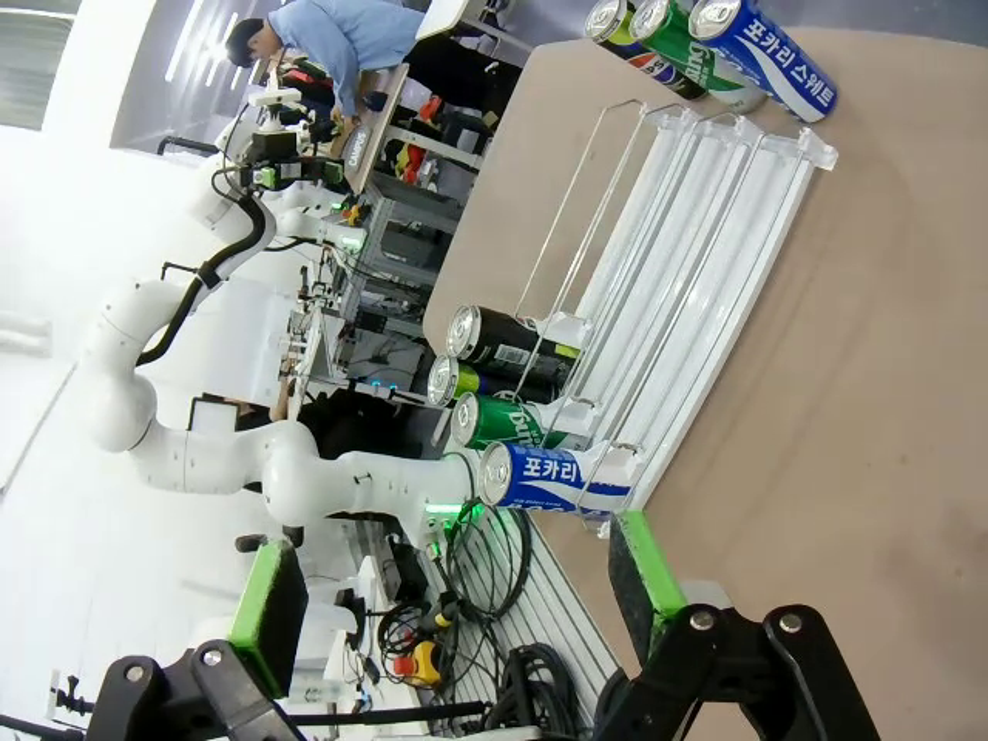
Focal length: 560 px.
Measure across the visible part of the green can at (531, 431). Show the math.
Physical span ≈ 13.3 cm
Edges: (453, 417), (584, 441)
Span in the image = √((584 - 453)² + (441 - 417)²) = 133 px
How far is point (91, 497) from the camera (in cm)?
276.2
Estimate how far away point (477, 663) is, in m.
0.912
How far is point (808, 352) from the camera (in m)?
0.369
